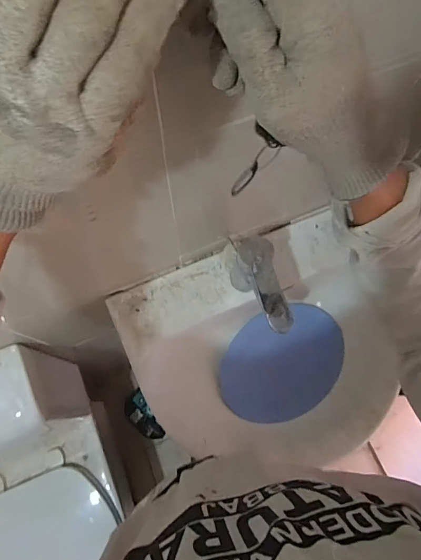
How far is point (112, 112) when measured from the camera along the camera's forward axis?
18.4 centimetres

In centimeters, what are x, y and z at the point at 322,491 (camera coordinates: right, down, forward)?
(8.8, 16.6, 31.4)

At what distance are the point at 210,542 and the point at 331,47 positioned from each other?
0.33 meters

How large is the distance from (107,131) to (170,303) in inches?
19.90

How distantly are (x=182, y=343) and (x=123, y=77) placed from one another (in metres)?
0.54

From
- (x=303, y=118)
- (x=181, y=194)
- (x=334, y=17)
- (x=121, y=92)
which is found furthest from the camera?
(x=181, y=194)

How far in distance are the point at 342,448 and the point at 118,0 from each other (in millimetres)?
612

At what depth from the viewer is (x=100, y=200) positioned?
666 millimetres

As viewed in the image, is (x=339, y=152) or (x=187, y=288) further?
(x=187, y=288)

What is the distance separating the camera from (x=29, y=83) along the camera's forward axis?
0.17m

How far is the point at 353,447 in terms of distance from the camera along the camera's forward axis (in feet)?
1.94

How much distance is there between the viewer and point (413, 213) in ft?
0.94

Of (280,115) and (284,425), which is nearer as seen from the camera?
(280,115)

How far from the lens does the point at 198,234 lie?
678 mm

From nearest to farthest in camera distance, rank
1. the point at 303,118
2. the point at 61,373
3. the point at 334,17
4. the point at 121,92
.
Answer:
the point at 121,92
the point at 334,17
the point at 303,118
the point at 61,373

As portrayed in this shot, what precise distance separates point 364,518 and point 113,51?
0.31 metres

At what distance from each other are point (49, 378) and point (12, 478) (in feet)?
0.79

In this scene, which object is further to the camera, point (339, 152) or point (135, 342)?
point (135, 342)

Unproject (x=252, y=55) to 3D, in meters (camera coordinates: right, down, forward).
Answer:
(0.022, -0.119, 0.213)

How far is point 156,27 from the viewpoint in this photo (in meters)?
0.17

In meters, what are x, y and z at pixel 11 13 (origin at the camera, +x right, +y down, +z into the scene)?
(-0.075, -0.100, 0.151)

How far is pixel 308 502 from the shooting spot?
0.985ft

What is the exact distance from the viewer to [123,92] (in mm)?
179
